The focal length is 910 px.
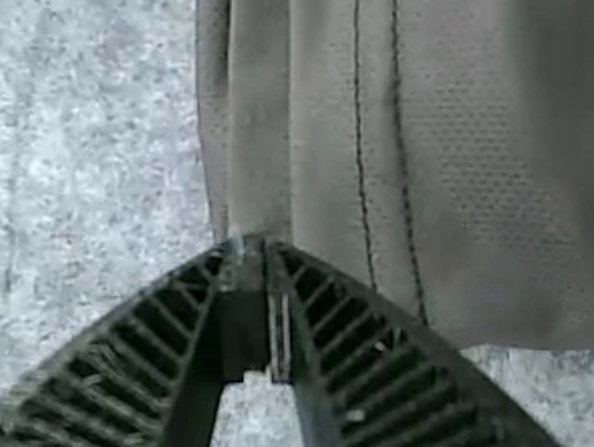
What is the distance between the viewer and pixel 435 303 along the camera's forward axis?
6.04 inches

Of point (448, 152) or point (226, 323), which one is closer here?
point (226, 323)

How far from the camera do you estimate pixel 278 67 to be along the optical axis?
149 millimetres

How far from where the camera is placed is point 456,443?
0.090m

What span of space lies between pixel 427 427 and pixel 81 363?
37 millimetres

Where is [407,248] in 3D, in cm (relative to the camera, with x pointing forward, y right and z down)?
(15.1, 1.8, 0.4)

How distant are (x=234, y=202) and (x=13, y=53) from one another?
0.047 meters

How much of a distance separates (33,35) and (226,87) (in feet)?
0.116

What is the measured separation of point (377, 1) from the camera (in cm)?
14.4

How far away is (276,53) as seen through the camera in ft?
0.487

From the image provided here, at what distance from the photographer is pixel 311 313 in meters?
0.111

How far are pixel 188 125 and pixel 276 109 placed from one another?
18 mm

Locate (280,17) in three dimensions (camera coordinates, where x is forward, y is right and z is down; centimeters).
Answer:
(14.7, -0.3, -3.4)

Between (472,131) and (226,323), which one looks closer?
(226,323)

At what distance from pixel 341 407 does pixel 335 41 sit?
69 mm

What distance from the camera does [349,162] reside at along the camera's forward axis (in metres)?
0.148

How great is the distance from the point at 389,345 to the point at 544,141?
0.056m

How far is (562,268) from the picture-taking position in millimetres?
151

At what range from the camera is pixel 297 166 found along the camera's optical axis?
0.492 ft

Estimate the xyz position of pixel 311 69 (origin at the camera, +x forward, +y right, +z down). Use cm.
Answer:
(14.7, 0.2, -2.5)
